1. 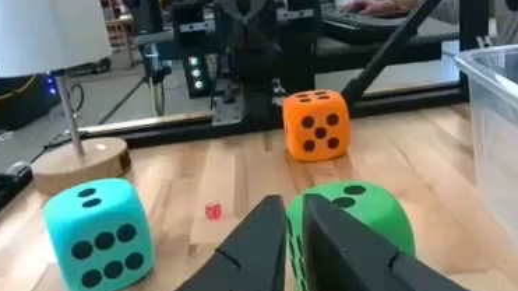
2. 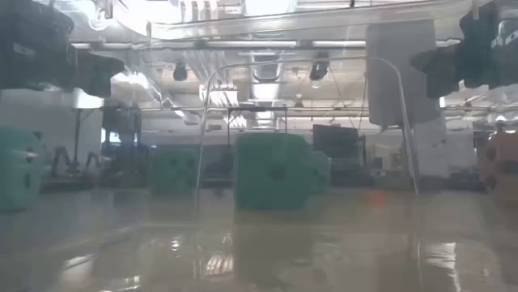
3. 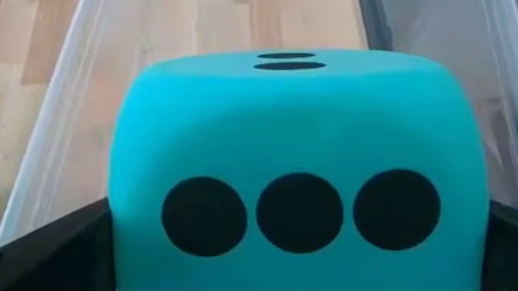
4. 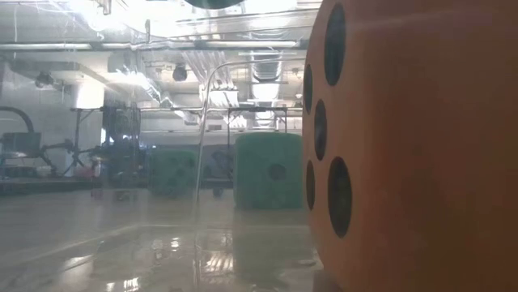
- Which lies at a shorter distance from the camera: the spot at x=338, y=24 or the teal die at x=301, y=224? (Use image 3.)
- The teal die at x=301, y=224.
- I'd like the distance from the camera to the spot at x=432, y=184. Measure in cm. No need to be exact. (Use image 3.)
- 9 cm.
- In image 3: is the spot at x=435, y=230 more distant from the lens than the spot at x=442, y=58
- No.
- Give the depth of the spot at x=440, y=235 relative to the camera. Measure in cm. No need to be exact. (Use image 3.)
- 9 cm.
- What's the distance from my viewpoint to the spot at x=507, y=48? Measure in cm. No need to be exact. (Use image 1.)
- 44 cm.
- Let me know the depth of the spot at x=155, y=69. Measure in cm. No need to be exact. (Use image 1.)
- 118 cm.
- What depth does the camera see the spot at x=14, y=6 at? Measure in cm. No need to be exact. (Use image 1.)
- 54 cm.
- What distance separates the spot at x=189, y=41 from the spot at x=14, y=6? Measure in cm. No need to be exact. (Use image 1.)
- 21 cm.
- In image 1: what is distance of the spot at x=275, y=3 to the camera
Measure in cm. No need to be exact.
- 57 cm.
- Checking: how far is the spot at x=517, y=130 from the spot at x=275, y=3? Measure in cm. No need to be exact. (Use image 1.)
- 33 cm.
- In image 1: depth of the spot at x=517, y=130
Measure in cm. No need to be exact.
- 35 cm.
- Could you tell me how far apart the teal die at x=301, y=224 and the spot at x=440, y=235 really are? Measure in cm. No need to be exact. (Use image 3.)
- 3 cm.
